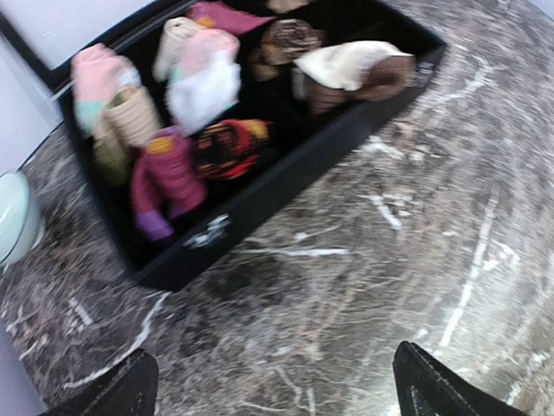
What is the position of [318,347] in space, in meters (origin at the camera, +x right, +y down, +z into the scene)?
(0.041, 0.115, 0.227)

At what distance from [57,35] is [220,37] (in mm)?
188

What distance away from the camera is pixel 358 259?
0.811 ft

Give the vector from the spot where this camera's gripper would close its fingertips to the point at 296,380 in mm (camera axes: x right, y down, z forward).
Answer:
(20, 88, 127)

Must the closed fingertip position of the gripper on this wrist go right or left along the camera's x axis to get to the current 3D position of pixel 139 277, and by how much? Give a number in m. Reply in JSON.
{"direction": "left", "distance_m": 0.090}

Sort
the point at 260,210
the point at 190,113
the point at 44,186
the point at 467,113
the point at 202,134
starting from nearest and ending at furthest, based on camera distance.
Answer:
1. the point at 202,134
2. the point at 190,113
3. the point at 260,210
4. the point at 467,113
5. the point at 44,186

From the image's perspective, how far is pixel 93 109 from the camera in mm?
235

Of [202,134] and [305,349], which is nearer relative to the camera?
[202,134]

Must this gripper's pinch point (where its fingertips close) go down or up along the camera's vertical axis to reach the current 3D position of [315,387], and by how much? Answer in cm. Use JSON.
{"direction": "down", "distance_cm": 9.4}

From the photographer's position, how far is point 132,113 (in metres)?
0.233

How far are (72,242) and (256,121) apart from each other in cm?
24.0

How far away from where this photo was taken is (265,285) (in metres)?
0.249

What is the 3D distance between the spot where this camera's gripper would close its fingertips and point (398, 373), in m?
0.043

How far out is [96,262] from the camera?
27.1 cm

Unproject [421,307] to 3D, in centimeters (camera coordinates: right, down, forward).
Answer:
(13.2, 8.5, 22.7)

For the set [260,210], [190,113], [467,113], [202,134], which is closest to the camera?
[202,134]

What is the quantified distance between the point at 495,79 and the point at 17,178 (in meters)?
0.617

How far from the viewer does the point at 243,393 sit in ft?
0.720

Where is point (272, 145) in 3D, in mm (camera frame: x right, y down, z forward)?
(2, -55, 254)

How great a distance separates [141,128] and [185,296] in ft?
0.513

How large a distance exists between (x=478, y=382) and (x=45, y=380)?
45.0 centimetres

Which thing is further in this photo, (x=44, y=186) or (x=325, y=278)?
(x=44, y=186)

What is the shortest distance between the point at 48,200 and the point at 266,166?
29.2 cm

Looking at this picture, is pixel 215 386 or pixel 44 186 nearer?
pixel 215 386

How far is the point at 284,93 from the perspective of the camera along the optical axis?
0.280 metres

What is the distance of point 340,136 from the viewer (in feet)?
0.738

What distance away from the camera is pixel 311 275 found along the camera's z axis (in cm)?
24.7
